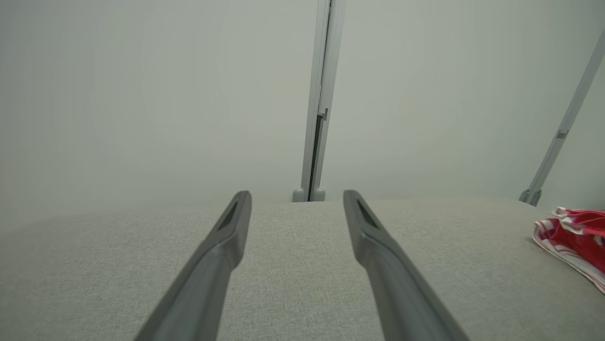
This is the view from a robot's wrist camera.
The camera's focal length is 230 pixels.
Input: Which is the far one, the surface at (x=67, y=98) or the surface at (x=365, y=232)?
A: the surface at (x=365, y=232) B: the surface at (x=67, y=98)
Output: B
Input: What's the distance between the surface at (x=393, y=293) and the surface at (x=500, y=94)?
A: 1045 millimetres B: 4741 millimetres C: 2226 millimetres
Output: A
Input: From the camera, how far is the surface at (x=323, y=134)?
A: 1055 millimetres B: 721 millimetres
Output: B
Input: the surface at (x=500, y=94) further than 500 millimetres from cam
A: Yes B: No
Output: A
